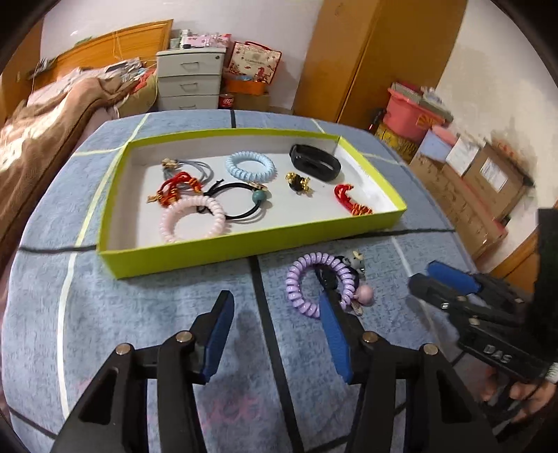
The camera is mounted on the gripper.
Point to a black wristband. (315, 162)
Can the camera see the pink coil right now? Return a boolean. True
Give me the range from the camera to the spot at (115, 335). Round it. 10 cm
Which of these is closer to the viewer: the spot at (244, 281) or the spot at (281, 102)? The spot at (244, 281)
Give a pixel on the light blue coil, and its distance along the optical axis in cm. (250, 166), 23 cm
